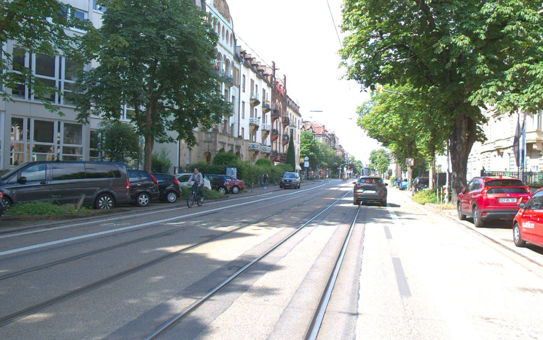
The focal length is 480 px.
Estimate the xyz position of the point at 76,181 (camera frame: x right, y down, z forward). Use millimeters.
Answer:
(-7136, 391, 17720)

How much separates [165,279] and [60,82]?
85.4ft

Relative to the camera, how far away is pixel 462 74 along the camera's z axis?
66.3 feet

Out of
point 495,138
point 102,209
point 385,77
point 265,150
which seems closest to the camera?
point 102,209

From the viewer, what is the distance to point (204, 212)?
19.1 metres

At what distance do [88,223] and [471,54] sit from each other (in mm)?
15237

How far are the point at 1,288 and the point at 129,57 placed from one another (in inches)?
719

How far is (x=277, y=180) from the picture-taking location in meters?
60.3

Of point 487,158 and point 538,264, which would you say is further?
point 487,158

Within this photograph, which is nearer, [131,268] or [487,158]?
[131,268]

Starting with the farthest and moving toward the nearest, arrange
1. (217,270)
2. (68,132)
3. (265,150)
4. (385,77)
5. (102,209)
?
(265,150) > (68,132) > (385,77) > (102,209) > (217,270)

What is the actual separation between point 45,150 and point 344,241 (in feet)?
90.0

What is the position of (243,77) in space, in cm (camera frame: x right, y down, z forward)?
(-395, -1244, 6791)

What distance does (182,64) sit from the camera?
82.5 feet

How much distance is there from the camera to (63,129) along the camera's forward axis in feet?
96.7

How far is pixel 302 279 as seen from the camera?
22.5ft

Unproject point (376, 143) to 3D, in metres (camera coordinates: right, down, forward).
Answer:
(16.54, -4.01, 74.92)

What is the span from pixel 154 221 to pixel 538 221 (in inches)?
417

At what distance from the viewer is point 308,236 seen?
11913mm

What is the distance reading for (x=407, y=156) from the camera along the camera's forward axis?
54.4 m

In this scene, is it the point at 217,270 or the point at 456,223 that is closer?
the point at 217,270

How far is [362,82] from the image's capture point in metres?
31.0

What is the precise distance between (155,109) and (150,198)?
26.7 feet
